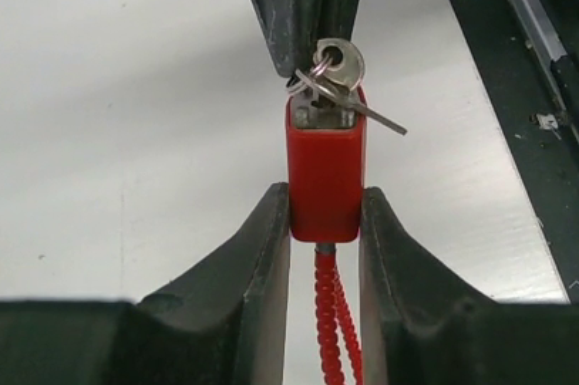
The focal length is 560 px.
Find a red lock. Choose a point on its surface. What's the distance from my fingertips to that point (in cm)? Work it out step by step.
Where the fingertips would meet: pixel (323, 197), depth ≈ 14.9 cm
Red lock: pixel (326, 159), depth ≈ 12.3 cm
Forward = object depth - fingertip depth = 12.3 - 14.9 = -2.6 cm
Right of the fingertips ≈ 0.1 cm
Down from the fingertips ≈ -1.2 cm
Straight-line distance = sqrt(forward^2 + right^2 + down^2) = sqrt((-2.6)^2 + 0.1^2 + (-1.2)^2) = 2.9 cm
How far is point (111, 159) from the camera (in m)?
0.368
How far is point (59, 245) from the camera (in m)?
0.345
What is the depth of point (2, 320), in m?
0.033
